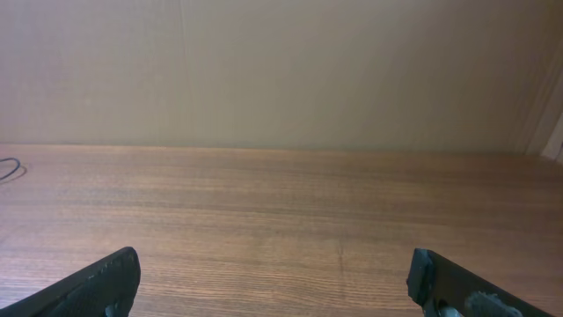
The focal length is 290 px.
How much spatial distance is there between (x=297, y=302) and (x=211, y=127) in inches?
17.37

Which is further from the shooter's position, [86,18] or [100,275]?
[86,18]

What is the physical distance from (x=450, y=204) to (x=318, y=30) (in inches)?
14.91

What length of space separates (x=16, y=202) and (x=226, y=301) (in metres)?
0.405

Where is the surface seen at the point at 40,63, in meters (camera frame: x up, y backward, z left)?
(0.198, -0.597, 0.504)

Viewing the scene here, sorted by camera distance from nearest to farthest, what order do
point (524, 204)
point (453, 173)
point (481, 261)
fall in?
point (481, 261)
point (524, 204)
point (453, 173)

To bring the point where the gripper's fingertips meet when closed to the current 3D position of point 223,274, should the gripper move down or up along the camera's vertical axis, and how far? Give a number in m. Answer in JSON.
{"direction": "down", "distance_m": 0.097}

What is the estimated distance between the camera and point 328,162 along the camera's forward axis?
22.51 inches

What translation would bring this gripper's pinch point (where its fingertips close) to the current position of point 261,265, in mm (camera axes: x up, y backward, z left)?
(-91, -239, 20)

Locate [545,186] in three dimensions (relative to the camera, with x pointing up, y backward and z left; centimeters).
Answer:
(-4.9, -48.4, -45.7)

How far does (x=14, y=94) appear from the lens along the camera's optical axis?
628mm

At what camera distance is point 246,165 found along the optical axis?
558 mm

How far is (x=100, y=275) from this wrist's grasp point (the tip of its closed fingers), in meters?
0.051

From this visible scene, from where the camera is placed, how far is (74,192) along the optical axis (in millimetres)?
476

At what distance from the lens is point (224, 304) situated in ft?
0.944

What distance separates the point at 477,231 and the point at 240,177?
14.58 inches

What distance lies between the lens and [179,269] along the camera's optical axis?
1.075 ft

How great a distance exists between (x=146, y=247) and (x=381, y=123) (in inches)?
19.42

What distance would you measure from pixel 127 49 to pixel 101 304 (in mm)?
617

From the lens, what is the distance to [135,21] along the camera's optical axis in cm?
55.0

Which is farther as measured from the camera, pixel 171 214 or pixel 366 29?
pixel 366 29

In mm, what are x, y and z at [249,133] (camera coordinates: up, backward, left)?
(54, -636, 65)

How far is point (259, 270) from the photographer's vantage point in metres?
0.327

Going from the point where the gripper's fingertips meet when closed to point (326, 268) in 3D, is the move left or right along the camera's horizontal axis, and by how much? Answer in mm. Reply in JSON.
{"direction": "right", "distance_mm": 56}

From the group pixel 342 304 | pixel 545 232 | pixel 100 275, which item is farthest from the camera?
pixel 545 232

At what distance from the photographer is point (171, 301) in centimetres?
29.1

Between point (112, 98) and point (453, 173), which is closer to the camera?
point (453, 173)
